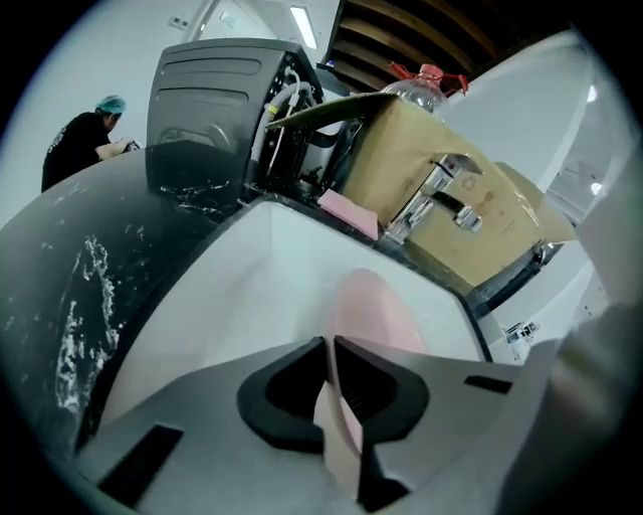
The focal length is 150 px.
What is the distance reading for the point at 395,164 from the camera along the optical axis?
233mm

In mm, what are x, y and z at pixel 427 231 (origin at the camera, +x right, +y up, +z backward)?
(237, 64, -305)

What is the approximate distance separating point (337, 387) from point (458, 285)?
407mm

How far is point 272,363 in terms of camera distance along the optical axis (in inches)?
2.73

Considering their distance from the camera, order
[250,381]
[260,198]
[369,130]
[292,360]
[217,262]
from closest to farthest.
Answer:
[250,381]
[292,360]
[217,262]
[260,198]
[369,130]

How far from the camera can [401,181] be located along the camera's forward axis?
251 mm

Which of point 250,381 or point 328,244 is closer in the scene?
point 250,381

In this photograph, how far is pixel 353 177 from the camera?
0.327m

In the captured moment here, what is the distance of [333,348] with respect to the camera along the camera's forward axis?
0.098 metres

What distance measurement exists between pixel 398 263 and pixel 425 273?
6.7 cm

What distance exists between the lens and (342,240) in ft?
0.701

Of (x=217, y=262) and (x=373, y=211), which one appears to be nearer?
(x=217, y=262)

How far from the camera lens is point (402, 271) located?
23.6 cm

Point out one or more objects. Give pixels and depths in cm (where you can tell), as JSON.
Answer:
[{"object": "plate", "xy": [372, 308]}, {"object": "chrome tap", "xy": [438, 196], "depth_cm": 16.9}]

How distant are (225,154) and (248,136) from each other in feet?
0.507

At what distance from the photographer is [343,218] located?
0.218m

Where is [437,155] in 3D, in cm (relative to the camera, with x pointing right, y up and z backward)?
(19.2, 17.6, -19.0)

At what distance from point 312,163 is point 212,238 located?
105.9cm
